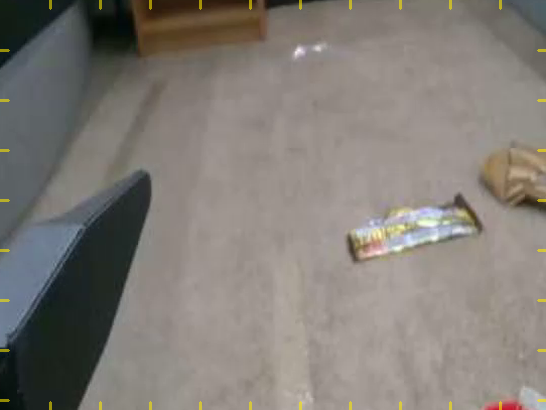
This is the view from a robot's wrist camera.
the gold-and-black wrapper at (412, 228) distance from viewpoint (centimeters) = 75.0
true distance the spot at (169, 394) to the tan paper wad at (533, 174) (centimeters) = 59.0
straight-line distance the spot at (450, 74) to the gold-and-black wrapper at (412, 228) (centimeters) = 56.2
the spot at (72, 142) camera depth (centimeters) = 115.6
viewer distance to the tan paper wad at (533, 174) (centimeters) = 75.0
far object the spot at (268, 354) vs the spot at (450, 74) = spot at (450, 74)
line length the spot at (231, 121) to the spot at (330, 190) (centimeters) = 35.4
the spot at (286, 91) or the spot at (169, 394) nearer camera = spot at (169, 394)
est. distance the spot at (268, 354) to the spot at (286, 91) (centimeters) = 70.7
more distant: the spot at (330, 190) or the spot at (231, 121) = spot at (231, 121)
